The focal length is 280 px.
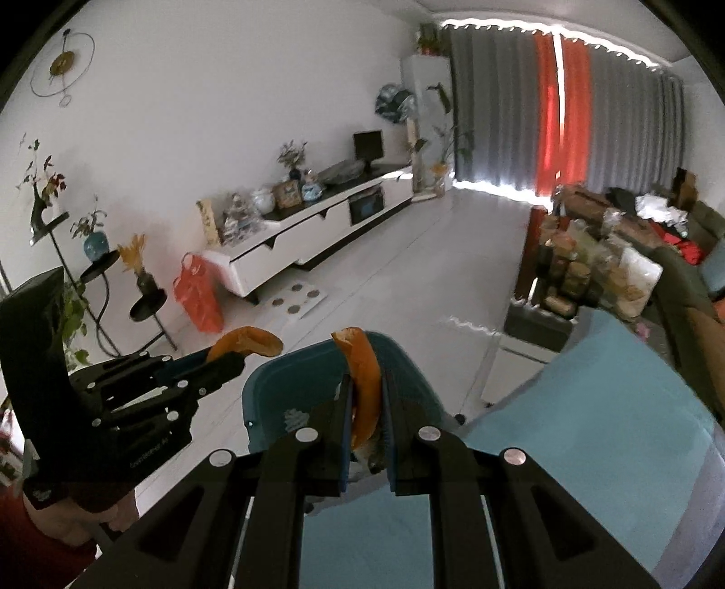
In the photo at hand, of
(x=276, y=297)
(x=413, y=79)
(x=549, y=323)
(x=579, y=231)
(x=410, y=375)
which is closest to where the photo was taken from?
(x=410, y=375)

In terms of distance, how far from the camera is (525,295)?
0.83m

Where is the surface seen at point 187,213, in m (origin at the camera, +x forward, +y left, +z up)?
(1.277, 1.013, 0.576)

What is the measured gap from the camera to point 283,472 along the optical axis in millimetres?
59

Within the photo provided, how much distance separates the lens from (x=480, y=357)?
116.2 centimetres

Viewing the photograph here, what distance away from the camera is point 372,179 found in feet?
6.92

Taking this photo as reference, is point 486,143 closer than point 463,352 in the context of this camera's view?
No

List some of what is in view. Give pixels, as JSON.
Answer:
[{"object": "teal cloth", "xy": [611, 407]}]

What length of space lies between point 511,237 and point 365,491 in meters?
2.39

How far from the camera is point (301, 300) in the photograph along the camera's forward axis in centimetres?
156.7

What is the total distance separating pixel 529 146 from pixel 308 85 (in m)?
2.58

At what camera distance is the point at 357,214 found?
6.728 feet

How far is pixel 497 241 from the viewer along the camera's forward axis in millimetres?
2021

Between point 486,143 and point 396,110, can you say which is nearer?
point 396,110

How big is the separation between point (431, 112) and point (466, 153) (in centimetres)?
77.1

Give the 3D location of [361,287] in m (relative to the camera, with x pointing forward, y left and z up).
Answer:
(1.651, 0.022, 0.164)

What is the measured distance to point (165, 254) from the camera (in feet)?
4.07

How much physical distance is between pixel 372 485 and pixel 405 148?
337.8 centimetres
